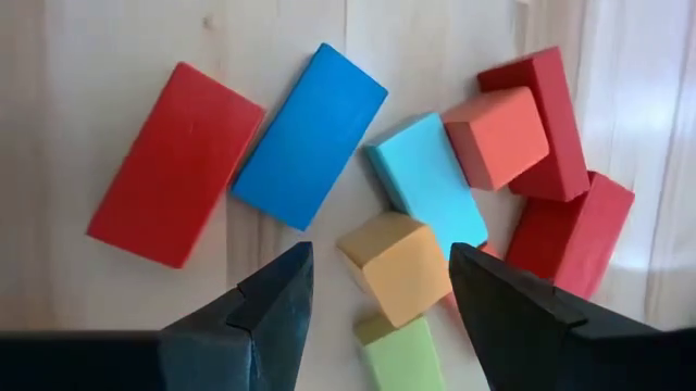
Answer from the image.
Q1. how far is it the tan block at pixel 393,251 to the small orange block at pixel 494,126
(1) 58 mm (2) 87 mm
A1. (1) 58 mm

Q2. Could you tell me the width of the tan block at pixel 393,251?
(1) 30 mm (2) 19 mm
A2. (1) 30 mm

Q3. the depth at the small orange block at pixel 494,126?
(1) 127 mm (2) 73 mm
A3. (1) 127 mm

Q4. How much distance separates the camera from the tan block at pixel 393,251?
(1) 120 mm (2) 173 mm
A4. (1) 120 mm

